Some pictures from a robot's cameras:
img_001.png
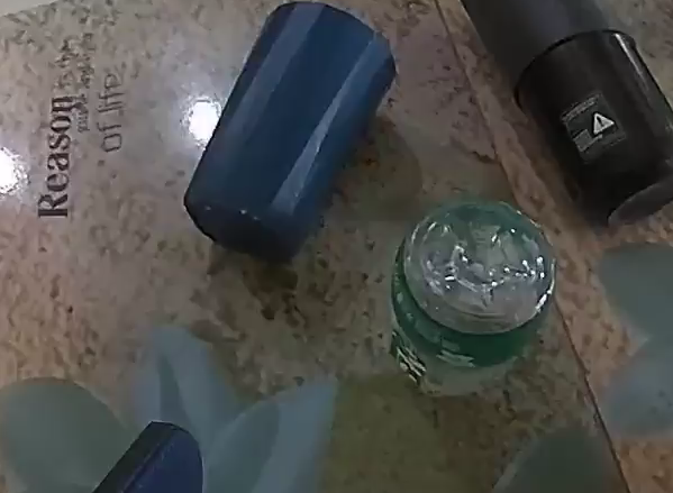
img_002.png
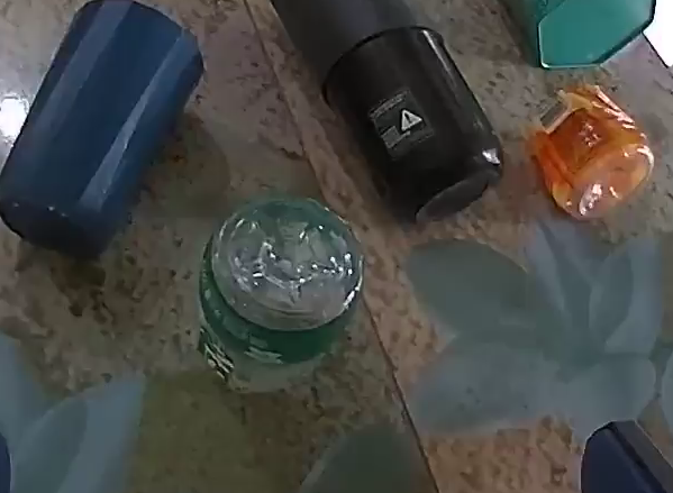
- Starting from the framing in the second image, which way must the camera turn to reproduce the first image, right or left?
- Left.
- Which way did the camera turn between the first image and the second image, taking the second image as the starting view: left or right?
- Left.
